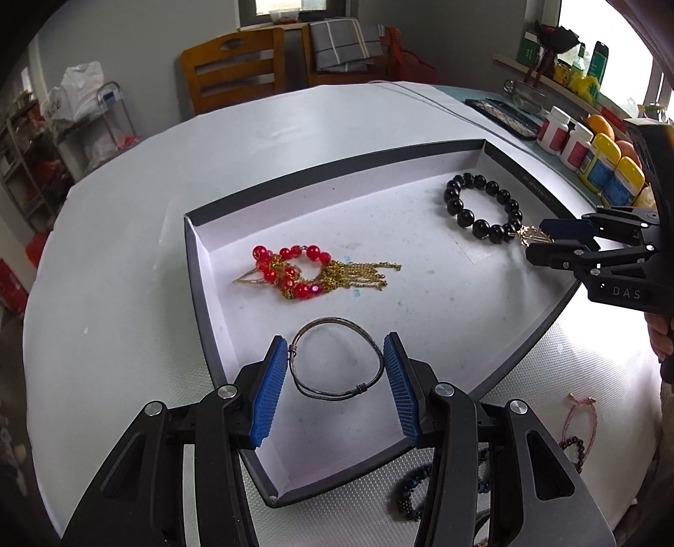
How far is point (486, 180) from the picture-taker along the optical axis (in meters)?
0.238

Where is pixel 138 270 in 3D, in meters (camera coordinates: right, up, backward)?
(-0.166, 0.006, -0.171)

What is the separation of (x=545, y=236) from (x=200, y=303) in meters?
0.262

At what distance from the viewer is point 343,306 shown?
0.155 m

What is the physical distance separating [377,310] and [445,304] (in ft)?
0.148

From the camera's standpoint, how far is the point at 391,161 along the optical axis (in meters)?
0.195

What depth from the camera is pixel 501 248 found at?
18.2 centimetres

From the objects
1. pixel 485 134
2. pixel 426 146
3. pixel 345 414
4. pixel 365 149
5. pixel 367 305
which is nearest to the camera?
pixel 345 414

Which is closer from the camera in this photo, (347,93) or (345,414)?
(345,414)

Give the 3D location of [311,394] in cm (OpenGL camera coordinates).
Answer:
(-1.3, -6.1, -12.7)

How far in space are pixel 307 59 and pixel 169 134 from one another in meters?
0.770

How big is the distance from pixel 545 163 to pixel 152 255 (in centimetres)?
53.7

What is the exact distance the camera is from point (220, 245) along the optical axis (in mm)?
177

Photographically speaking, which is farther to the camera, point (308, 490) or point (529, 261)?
point (529, 261)

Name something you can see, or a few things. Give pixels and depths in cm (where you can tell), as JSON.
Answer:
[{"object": "tray", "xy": [202, 269]}, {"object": "white-covered desk", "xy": [294, 126], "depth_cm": 29.5}, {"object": "window", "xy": [599, 26]}, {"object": "wire bangle", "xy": [338, 362]}, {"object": "grey wall", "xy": [139, 38]}]

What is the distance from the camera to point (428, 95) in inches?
15.62

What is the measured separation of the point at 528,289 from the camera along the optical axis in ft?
0.530

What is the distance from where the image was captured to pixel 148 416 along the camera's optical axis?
0.056m
